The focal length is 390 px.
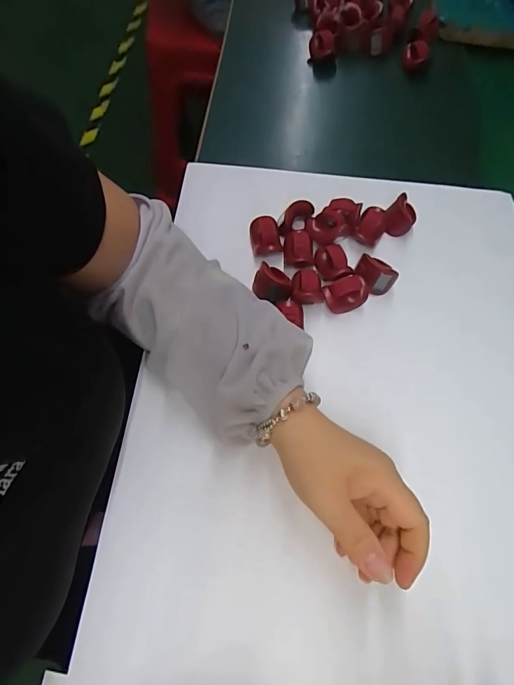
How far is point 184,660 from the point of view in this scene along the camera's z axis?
27.3 centimetres

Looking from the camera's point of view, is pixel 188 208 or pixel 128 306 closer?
pixel 128 306

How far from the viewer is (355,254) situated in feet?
1.355

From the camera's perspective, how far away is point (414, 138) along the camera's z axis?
25.88 inches

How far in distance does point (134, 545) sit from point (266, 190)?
40.0 centimetres

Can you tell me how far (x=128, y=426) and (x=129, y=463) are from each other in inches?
1.17

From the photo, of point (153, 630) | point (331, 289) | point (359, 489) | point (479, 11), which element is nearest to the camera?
point (359, 489)

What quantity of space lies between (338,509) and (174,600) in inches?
6.08

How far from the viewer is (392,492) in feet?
0.828

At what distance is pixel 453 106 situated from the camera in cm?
61.1

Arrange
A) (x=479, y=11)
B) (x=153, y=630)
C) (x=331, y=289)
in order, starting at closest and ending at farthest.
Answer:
(x=153, y=630), (x=331, y=289), (x=479, y=11)

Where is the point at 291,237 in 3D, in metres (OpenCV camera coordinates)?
(0.034, -0.102, 0.382)

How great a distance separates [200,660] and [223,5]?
3.752 feet

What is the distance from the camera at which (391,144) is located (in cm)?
66.6

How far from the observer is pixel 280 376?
0.280m

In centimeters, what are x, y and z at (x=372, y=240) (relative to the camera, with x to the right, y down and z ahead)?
(11.9, -10.5, 40.4)

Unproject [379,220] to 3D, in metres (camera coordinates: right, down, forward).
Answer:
(0.123, -0.122, 0.393)

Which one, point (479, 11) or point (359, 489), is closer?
point (359, 489)

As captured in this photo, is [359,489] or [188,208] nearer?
[359,489]

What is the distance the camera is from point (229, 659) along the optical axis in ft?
0.896

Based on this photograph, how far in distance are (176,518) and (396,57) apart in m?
0.614

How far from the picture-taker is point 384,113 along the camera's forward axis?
0.614 metres

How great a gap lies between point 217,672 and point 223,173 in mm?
467
